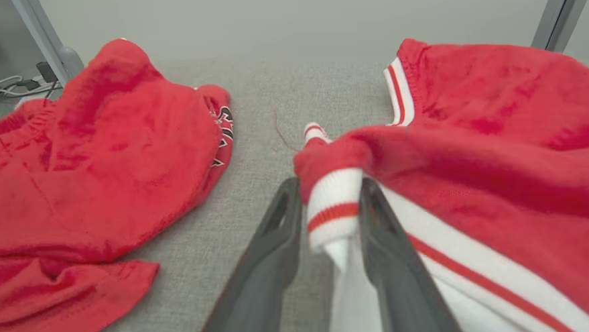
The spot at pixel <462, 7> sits 53.4 centimetres from the camera.
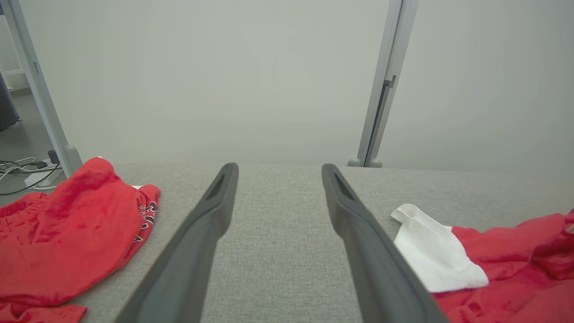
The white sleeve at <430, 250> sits 21.4 centimetres from the camera.
